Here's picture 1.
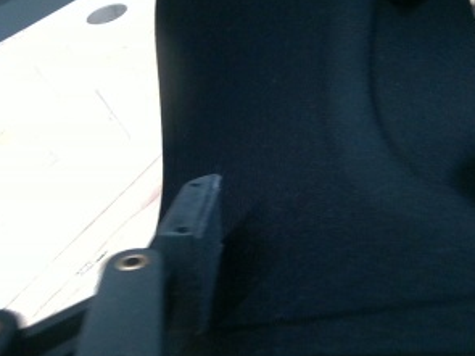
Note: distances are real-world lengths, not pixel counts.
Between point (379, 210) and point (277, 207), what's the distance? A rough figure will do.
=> 4 centimetres.
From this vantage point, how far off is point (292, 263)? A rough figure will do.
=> 9 centimetres.
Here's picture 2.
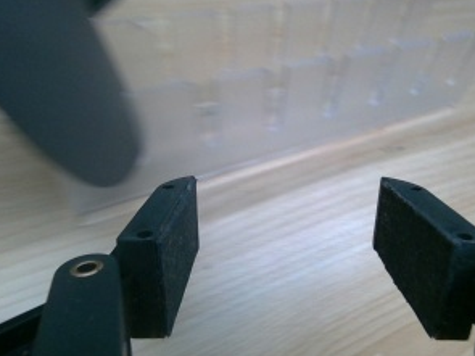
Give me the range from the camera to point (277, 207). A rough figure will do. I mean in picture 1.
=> 12 centimetres.
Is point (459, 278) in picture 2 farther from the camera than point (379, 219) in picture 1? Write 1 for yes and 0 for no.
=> 0
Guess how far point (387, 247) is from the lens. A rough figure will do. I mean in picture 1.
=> 9 centimetres.
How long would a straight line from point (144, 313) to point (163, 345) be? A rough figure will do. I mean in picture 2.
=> 13 centimetres.
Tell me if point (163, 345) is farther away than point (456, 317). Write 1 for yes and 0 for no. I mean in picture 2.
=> 1
